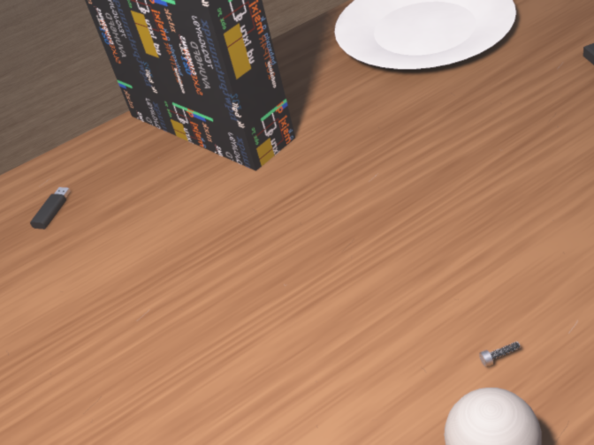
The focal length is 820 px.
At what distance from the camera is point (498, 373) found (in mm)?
576

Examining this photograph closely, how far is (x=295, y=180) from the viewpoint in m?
0.777

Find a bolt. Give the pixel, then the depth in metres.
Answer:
[497, 353], 0.580 metres

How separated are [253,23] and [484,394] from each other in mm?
391

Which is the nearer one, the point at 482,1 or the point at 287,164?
the point at 287,164

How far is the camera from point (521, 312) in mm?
612

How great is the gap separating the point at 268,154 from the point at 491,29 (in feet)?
0.950

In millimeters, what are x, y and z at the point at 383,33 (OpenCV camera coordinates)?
(98, -215, 933)

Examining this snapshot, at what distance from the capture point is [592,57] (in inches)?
32.05

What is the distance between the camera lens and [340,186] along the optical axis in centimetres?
75.8

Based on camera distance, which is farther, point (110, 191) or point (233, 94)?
point (110, 191)

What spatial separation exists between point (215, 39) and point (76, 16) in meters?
2.208

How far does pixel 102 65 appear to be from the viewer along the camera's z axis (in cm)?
246.6

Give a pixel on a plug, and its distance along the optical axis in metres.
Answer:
(49,208), 0.802 metres

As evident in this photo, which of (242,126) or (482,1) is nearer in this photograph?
(242,126)

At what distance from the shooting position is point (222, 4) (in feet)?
2.266

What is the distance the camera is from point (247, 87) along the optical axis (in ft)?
2.456

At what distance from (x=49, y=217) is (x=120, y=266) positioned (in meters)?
0.110

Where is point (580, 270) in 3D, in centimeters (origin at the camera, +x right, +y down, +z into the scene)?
(22.0, 3.7, 63.0)

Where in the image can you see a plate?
(422, 30)
